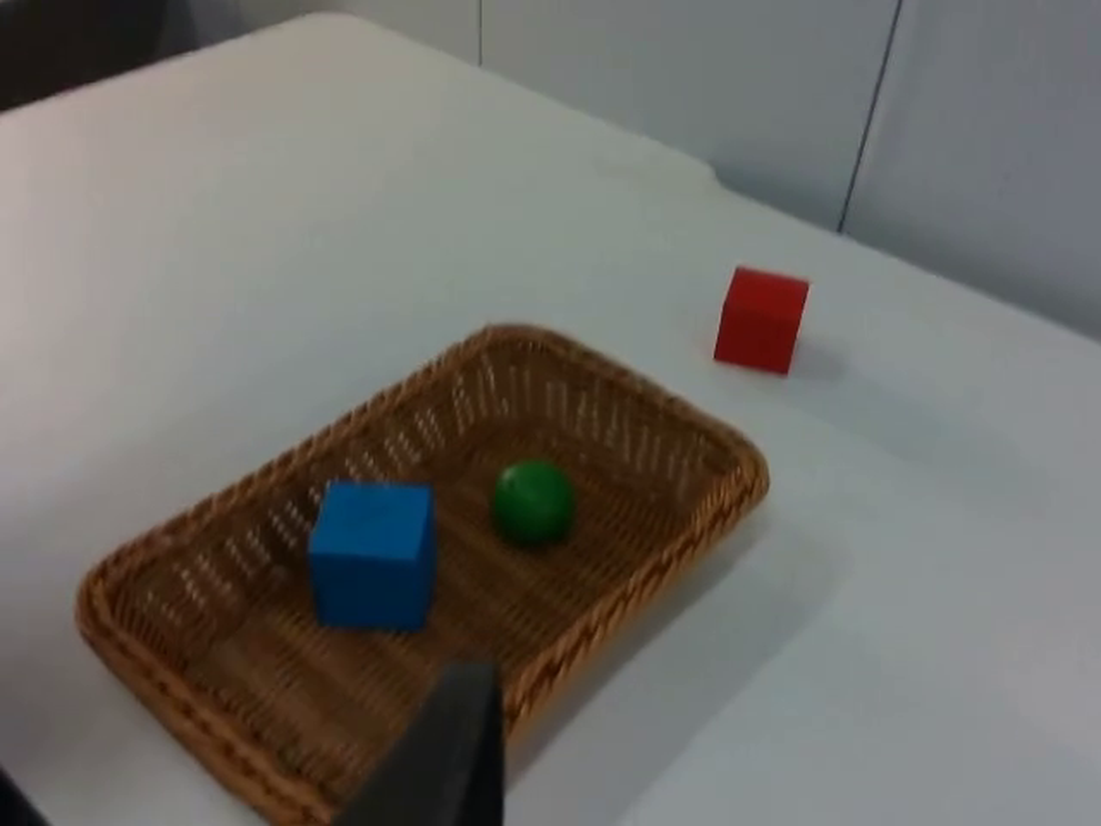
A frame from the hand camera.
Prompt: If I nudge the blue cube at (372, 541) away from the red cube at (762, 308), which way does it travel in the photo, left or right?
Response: Left

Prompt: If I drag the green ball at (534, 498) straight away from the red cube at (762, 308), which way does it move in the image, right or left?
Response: Left

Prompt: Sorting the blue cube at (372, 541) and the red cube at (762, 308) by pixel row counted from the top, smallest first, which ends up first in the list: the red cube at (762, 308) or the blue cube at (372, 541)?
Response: The red cube

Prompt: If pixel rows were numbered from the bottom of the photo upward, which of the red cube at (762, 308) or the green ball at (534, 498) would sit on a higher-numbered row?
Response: The red cube

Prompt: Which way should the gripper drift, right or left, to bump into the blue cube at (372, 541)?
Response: Left

